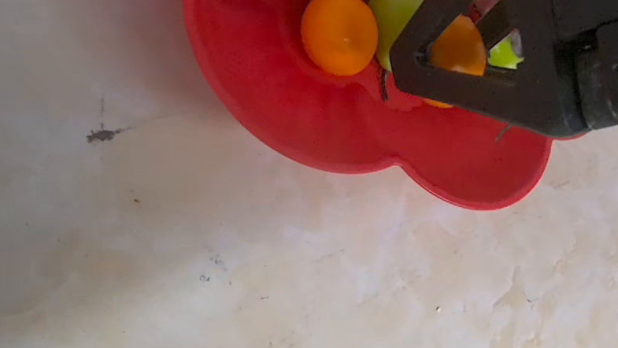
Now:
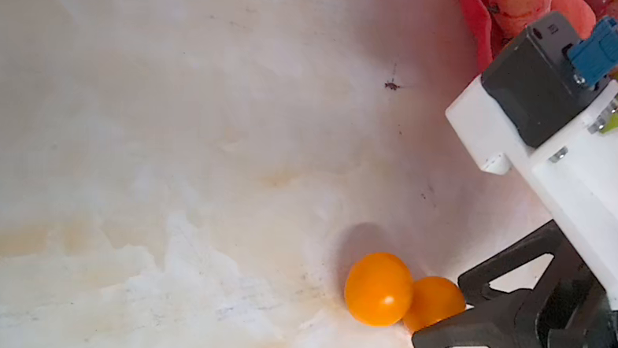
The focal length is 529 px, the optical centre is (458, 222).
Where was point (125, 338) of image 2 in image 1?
out of view
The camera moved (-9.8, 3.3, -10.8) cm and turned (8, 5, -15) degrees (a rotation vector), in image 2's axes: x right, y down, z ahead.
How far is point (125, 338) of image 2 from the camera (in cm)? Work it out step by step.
In image 1: out of view, so can't triangulate
Depth by eye ≈ 18.9 cm
